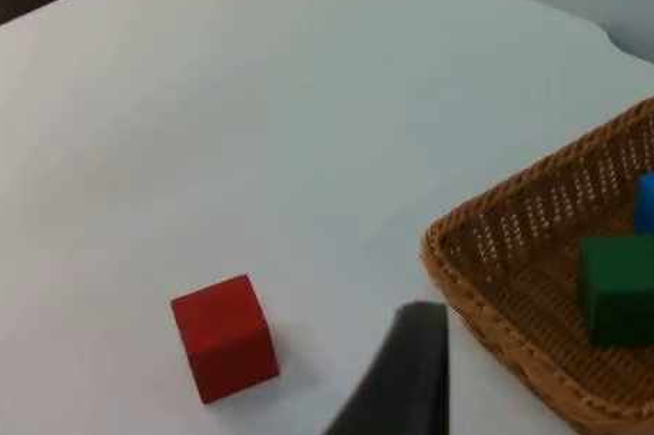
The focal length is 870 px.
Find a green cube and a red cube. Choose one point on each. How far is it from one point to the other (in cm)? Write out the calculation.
Green cube: at (627, 289), depth ~ 53.0 cm
Red cube: at (219, 318), depth ~ 53.7 cm
Offset across the image ~ 24.9 cm
Depth offset = 53.7 - 53.0 = 0.7 cm
Total distance = sqrt(offset across the image**2 + depth offset**2) = sqrt(24.9**2 + 0.7**2) = 24.9 cm
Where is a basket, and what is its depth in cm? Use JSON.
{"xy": [500, 256], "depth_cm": 60.7}
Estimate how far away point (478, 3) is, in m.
0.93
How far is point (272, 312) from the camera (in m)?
0.60
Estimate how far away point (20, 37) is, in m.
0.89
